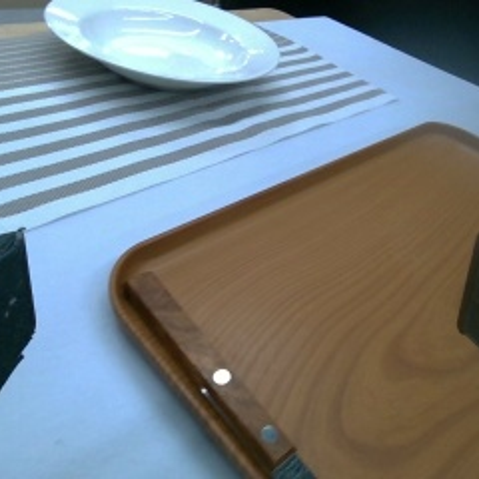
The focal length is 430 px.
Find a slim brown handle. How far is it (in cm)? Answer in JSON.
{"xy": [244, 416], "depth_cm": 15.8}
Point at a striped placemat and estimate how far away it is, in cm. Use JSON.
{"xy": [36, 136], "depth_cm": 29.0}
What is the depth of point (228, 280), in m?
0.221
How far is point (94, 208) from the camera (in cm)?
24.8
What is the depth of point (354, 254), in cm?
25.5
